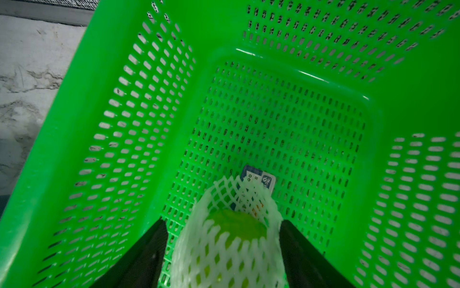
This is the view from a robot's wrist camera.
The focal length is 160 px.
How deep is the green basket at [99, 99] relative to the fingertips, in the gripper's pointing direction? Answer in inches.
1.1 in
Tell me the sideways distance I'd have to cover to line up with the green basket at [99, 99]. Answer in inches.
left 2.8 in
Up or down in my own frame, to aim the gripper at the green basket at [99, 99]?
up
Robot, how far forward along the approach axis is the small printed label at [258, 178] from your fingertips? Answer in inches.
2.6 in
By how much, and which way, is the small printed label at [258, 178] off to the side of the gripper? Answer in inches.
right 1.3 in
